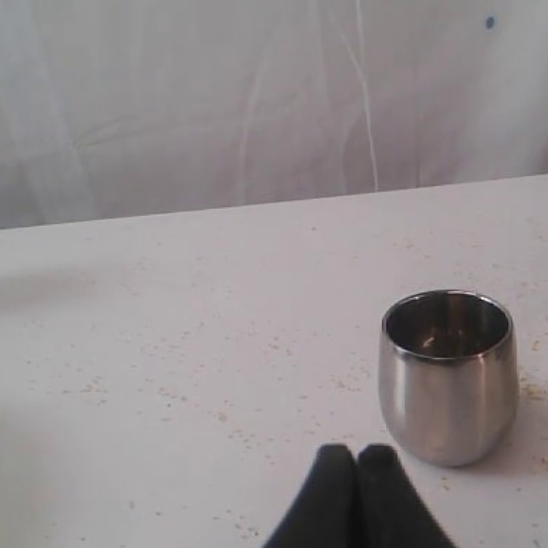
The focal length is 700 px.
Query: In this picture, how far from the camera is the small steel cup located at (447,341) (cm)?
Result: 39.1 cm
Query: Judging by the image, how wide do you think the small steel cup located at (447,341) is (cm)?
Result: 7.0 cm
